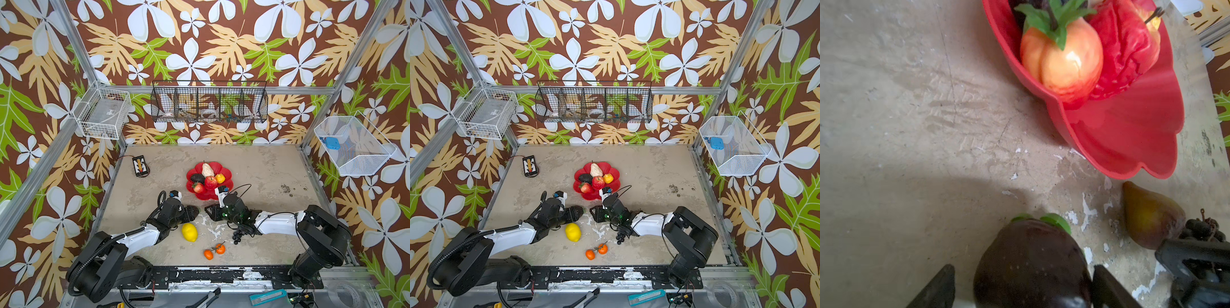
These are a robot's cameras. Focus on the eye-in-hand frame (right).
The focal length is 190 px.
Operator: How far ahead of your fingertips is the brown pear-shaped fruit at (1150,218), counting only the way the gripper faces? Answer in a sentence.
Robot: The brown pear-shaped fruit at (1150,218) is 7.5 cm ahead.
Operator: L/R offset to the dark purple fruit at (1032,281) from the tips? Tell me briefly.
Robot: For the dark purple fruit at (1032,281): 0.5 cm right.
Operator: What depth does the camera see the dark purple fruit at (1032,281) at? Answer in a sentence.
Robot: It's 8.0 cm away.
